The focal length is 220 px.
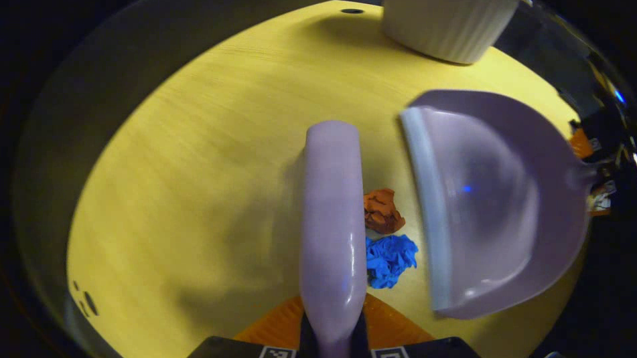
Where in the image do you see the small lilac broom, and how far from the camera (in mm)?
(332,221), 110 mm

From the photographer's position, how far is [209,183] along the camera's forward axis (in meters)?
0.166

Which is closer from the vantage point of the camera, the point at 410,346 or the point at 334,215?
the point at 410,346

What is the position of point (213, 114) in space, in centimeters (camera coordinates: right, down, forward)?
(-10.5, -7.5, 18.8)

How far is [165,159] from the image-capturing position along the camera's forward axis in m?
0.175

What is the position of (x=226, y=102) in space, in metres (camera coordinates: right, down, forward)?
(-0.094, -0.091, 0.192)

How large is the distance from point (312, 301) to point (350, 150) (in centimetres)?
10.4

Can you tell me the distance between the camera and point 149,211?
0.160m

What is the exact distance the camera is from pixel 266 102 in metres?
0.189

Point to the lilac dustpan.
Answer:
[491,201]

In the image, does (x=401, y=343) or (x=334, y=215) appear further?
(x=334, y=215)

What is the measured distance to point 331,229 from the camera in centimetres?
10.8

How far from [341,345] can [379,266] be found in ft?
0.233

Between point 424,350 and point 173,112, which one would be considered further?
point 173,112

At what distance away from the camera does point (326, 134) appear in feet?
0.462

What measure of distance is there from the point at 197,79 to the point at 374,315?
0.312 meters

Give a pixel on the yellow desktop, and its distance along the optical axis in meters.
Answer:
(203, 174), 0.169 meters

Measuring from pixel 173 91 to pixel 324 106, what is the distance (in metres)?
0.199

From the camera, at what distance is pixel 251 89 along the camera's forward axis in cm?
19.6

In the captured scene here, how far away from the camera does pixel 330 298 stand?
8.8cm

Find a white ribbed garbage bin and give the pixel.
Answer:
(445,7)
